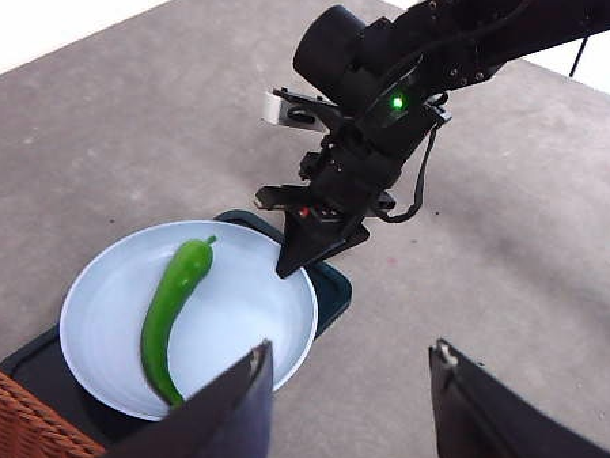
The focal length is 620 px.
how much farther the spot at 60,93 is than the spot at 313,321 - 24.2 cm
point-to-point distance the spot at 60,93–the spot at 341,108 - 45.4 cm
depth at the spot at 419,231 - 63.4 cm
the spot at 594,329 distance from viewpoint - 55.6 cm
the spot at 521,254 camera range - 61.8 cm
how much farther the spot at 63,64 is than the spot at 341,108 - 36.2 cm
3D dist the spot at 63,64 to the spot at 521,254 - 59.9 cm
